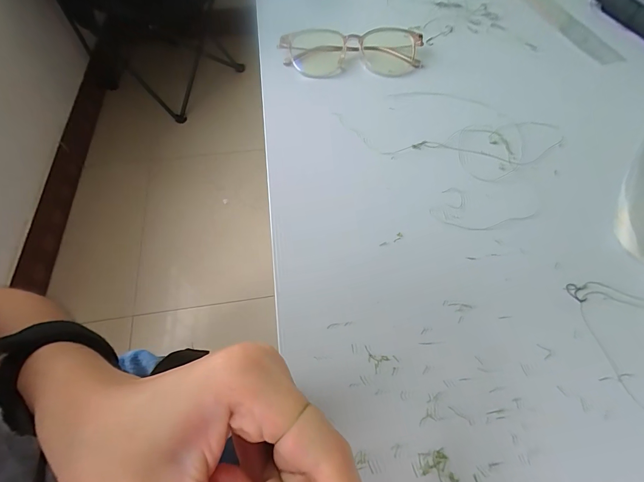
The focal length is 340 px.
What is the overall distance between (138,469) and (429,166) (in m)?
0.245

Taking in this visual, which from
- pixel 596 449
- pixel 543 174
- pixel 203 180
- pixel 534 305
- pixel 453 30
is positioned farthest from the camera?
pixel 203 180

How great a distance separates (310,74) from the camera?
12.14 inches

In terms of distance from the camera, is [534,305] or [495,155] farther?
[495,155]

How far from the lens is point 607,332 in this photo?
0.204 metres

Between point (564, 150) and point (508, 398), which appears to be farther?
point (564, 150)

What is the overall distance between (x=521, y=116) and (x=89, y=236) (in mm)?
1409

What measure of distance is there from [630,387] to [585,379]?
0.081ft

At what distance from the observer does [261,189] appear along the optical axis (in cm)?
105.3

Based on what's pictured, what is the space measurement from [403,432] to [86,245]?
140.9cm

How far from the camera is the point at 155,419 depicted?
4.40 inches

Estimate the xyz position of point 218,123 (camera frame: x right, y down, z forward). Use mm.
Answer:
(-387, -442, 1258)

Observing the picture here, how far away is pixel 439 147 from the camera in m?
0.270

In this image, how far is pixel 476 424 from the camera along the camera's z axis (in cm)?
18.0

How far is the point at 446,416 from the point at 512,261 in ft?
0.367

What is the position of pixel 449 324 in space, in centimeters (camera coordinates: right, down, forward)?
(7.8, 5.1, 20.6)

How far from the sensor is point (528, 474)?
0.556ft

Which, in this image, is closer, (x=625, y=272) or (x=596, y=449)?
(x=596, y=449)

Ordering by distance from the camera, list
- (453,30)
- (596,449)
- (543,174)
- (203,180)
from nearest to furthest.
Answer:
(596,449), (543,174), (453,30), (203,180)

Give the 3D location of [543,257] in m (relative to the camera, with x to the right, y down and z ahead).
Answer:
(0.150, 0.011, 0.228)

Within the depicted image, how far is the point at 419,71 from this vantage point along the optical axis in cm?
31.8

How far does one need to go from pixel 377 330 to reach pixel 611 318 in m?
0.147

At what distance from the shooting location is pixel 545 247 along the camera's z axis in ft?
0.757
